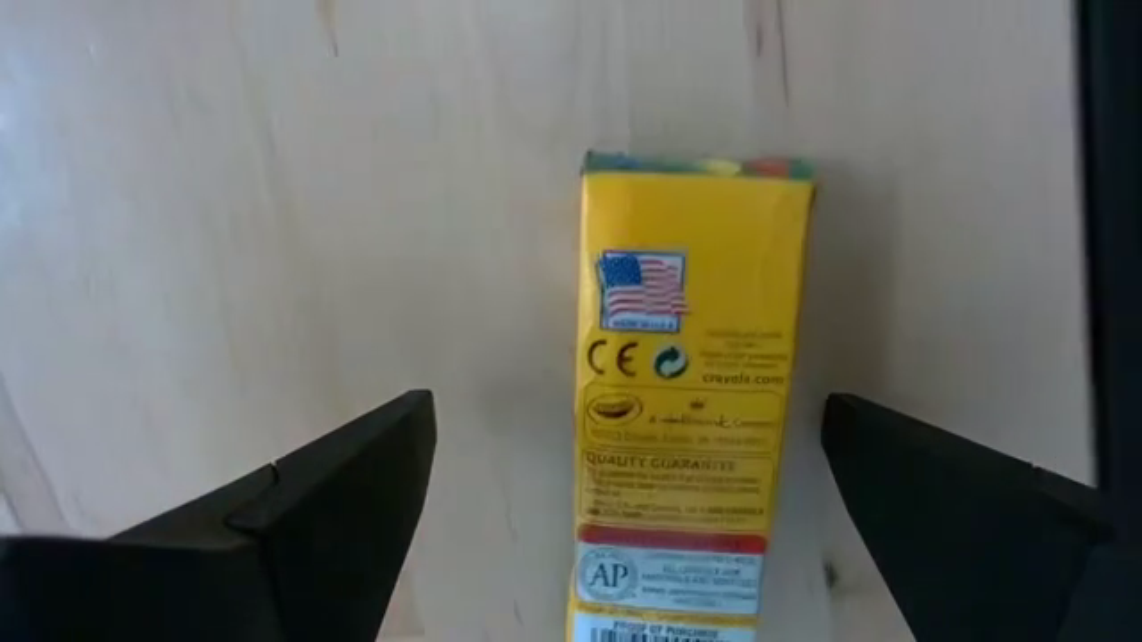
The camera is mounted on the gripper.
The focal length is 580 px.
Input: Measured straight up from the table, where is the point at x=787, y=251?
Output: 0.6 in
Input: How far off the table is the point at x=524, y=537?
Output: 0.0 in
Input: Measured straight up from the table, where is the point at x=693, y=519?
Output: 0.6 in
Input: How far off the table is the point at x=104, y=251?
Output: 0.0 in
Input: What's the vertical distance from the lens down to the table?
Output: 4.2 in
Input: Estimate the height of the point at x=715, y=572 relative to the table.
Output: 0.7 in
